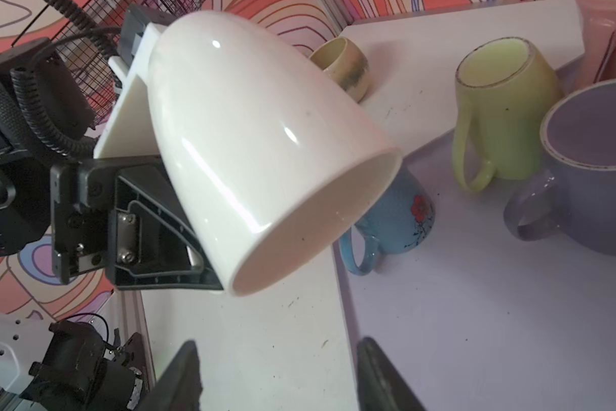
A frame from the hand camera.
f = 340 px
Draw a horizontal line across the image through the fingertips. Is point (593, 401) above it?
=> No.
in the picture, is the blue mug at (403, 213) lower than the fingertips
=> No.
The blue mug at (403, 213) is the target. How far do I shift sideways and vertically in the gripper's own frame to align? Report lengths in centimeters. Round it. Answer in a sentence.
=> Aligning the claw with the blue mug at (403, 213) in the gripper's own frame takes 13 cm right and 10 cm down.
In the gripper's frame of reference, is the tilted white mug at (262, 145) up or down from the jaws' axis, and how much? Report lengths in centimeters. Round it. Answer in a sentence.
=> The up/down offset of the tilted white mug at (262, 145) from the tool axis, in the gripper's own frame, is 4 cm up.
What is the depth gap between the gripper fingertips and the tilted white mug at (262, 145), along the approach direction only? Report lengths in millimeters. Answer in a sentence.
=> The gripper's remaining advance to be level with the tilted white mug at (262, 145) is 42 mm.
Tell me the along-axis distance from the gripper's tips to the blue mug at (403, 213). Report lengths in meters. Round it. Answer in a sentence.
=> To be level with the blue mug at (403, 213), the gripper must still advance 0.21 m.
